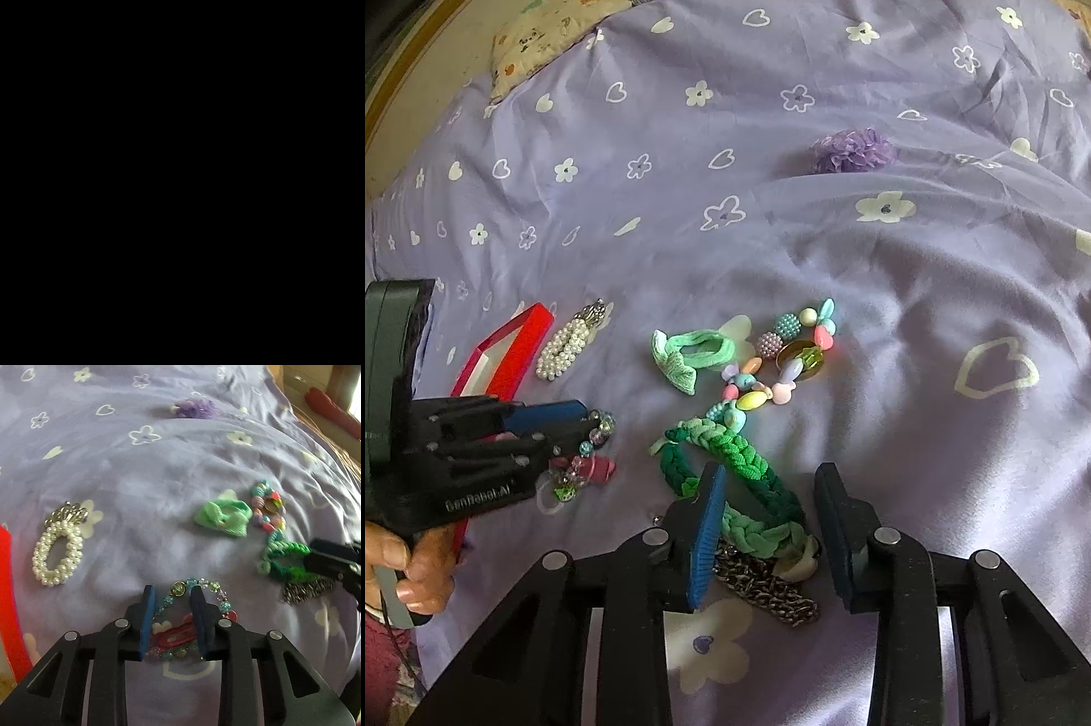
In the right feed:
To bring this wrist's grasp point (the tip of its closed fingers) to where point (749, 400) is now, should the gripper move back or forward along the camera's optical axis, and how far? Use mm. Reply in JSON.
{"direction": "forward", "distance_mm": 23}

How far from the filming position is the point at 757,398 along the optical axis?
0.15 metres

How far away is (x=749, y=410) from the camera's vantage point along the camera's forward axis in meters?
0.15

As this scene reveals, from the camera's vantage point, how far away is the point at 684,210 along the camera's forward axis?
0.33 meters

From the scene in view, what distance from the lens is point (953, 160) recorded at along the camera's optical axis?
0.22 m

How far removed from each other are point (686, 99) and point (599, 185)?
0.608 feet

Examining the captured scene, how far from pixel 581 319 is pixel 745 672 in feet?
0.95

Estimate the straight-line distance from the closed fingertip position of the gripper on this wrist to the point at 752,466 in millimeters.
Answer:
9

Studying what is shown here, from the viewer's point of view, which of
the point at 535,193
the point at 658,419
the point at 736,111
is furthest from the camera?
the point at 535,193

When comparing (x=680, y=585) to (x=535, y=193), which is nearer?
(x=680, y=585)

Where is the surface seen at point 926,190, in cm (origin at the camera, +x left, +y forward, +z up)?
(-13.8, 19.5, 12.7)

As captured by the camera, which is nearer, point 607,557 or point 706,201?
point 607,557

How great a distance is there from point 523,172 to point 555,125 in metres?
0.09

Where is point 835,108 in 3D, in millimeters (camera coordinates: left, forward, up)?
(-123, 335, 328)

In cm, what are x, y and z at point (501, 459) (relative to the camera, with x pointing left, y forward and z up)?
(10.8, 13.3, -4.2)

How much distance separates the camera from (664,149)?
425 mm

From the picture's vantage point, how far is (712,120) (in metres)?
0.40

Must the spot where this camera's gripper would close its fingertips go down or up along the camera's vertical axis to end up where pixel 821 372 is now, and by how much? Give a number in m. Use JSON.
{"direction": "up", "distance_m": 0.040}

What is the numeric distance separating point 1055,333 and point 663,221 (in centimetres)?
34.6

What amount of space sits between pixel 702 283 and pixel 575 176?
41.2 centimetres

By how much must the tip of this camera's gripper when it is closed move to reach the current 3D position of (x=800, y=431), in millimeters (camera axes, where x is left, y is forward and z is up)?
(-14, 10, 16)

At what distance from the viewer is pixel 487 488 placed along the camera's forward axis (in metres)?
0.11

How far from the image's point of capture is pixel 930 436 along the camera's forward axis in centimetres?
10.3

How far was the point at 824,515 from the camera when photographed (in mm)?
94

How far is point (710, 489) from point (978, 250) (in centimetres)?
17.7

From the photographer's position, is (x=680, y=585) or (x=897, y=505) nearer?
(x=680, y=585)

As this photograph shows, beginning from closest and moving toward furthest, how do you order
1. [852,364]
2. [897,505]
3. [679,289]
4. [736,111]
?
[897,505]
[852,364]
[679,289]
[736,111]
